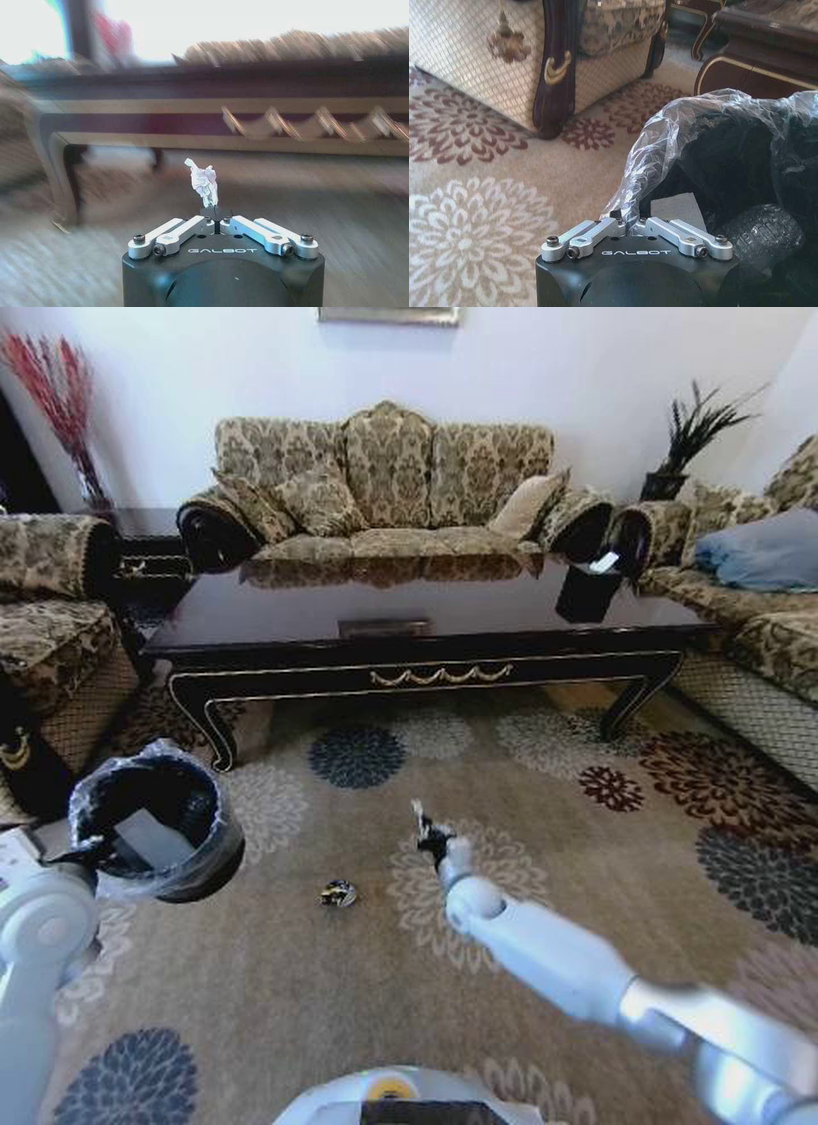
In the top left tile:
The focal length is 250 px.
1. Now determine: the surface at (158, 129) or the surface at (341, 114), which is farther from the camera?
The surface at (158, 129)
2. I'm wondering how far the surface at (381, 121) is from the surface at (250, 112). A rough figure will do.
26 centimeters
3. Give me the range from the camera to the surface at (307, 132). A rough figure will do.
54 centimeters
